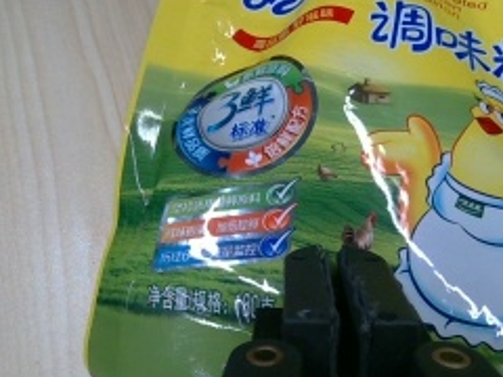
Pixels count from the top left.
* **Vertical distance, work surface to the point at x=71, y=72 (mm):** 0
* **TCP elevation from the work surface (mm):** 17
